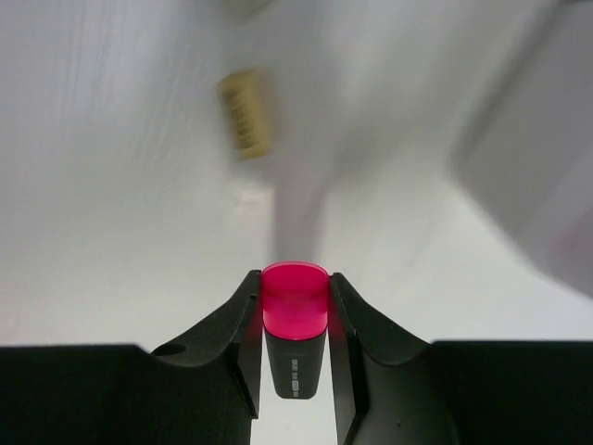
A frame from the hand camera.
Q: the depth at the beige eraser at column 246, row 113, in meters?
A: 0.146 m
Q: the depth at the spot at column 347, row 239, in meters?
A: 0.203 m
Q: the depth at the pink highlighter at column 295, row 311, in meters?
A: 0.133 m
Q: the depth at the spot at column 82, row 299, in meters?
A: 0.212 m
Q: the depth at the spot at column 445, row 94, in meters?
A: 0.166 m
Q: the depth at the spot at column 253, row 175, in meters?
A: 0.180 m
